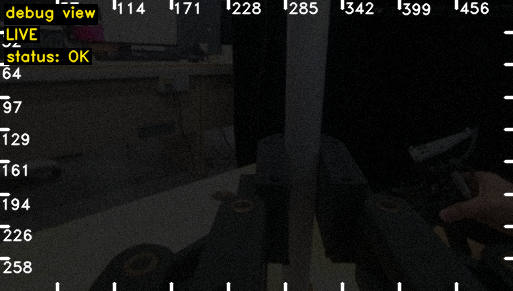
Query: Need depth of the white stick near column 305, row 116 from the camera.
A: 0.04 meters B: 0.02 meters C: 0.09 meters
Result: C
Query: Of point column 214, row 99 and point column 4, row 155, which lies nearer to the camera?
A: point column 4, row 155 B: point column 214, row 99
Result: A
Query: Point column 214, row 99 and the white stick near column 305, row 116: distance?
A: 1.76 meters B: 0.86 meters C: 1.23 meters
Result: A
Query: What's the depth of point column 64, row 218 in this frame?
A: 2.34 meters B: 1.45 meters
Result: B
